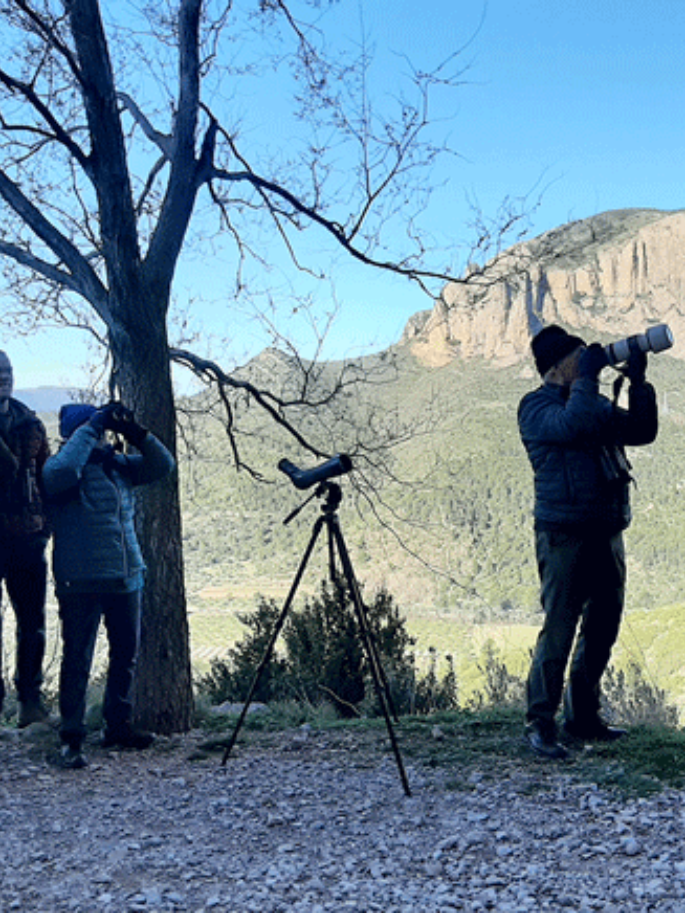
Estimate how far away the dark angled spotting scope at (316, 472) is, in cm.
476.2
